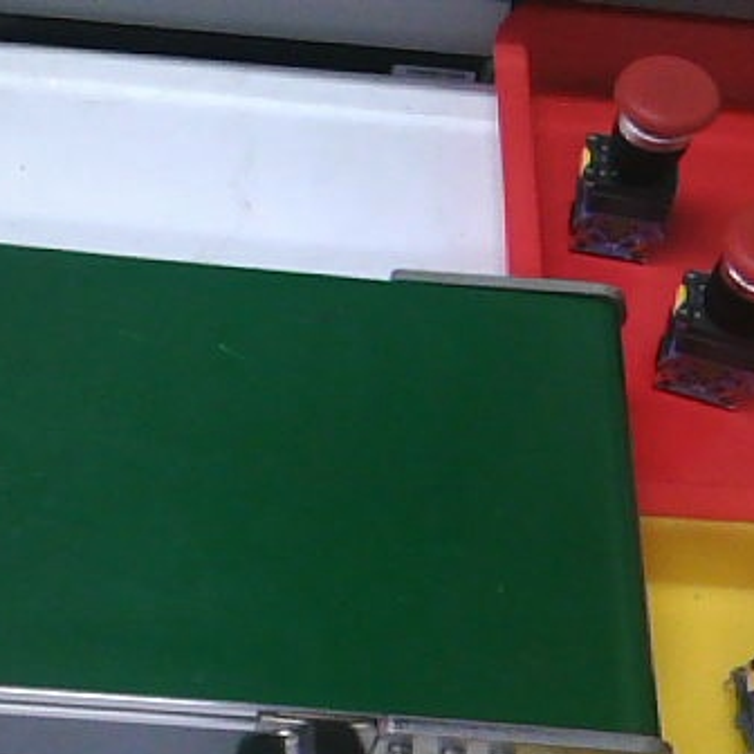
To get the red button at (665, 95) to the horizontal middle of the wrist-camera image, which way does it need to be moved sideways? -> left
Does the red button come in wider than 1.5 centimetres? -> yes
